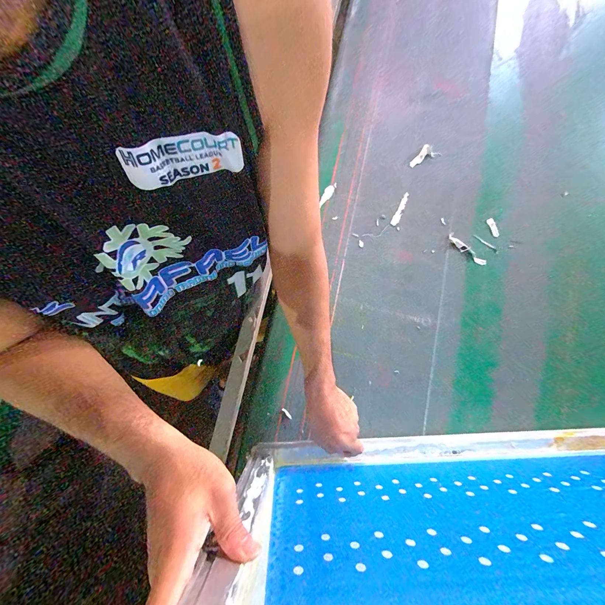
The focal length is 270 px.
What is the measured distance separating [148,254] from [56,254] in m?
0.071

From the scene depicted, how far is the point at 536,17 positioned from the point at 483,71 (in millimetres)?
152

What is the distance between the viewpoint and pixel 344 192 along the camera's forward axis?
24.08 inches

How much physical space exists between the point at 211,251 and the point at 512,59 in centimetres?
86.7

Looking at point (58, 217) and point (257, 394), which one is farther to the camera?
point (257, 394)

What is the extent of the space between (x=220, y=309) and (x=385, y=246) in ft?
1.214

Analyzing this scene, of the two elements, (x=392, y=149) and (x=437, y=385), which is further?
(x=392, y=149)

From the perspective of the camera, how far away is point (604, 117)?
742 mm

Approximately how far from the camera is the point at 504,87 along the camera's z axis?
638mm

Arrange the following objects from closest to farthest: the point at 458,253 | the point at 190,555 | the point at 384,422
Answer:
1. the point at 190,555
2. the point at 384,422
3. the point at 458,253

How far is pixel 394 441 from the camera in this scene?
0.497 metres

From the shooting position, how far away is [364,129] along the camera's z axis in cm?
64.7

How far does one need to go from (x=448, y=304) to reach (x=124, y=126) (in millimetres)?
582

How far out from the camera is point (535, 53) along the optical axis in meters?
0.622

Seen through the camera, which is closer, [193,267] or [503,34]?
[193,267]

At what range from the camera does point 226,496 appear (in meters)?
0.240

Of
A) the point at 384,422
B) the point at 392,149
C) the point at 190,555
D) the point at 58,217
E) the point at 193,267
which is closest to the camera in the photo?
the point at 190,555

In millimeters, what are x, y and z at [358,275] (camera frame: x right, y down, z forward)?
(121, -58, 578)

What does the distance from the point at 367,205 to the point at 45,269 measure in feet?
1.824

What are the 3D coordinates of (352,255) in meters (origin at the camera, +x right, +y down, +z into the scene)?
(0.110, -0.103, 0.585)

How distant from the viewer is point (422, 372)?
54.3cm

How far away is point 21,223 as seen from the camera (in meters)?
0.209

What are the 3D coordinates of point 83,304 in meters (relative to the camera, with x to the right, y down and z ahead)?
(-0.226, 0.002, 0.277)
